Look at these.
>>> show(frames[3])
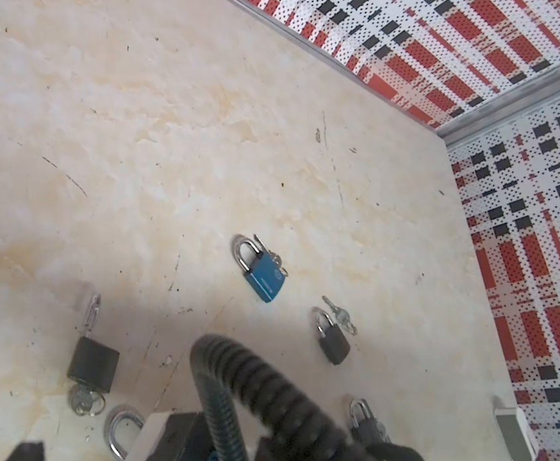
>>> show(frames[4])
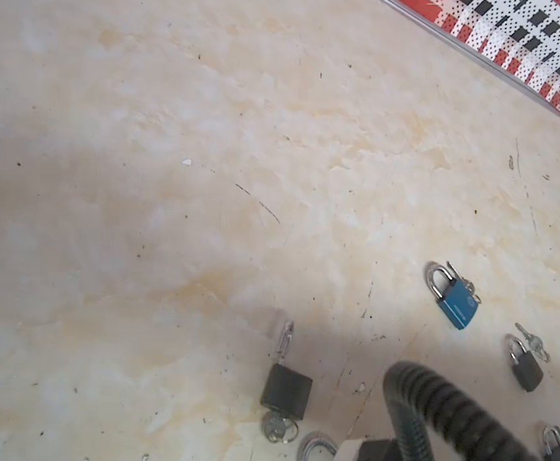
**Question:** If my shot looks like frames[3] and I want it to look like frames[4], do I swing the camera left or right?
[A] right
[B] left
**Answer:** B

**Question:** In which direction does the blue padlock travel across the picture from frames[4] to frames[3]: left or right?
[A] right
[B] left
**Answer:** B

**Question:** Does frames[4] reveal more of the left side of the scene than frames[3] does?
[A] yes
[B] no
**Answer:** A

